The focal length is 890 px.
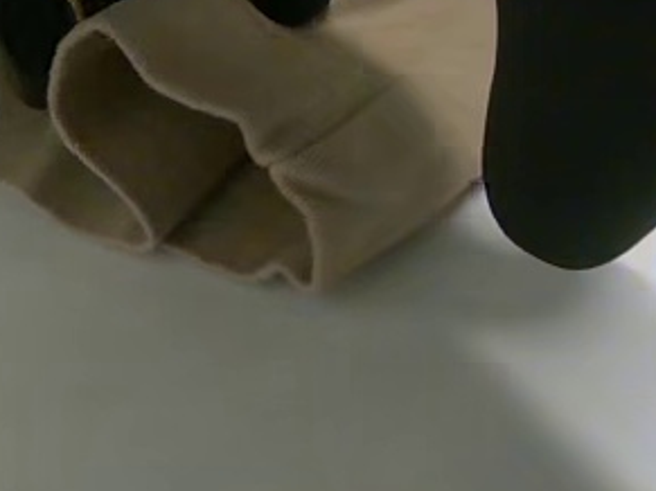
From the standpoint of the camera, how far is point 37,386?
0.759ft

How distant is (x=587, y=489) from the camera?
0.210 metres

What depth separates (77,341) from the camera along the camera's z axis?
0.241 metres

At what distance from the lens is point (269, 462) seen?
216 mm

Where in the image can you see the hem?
(222, 127)

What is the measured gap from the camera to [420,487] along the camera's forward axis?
8.30 inches

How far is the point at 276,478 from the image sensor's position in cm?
21.3
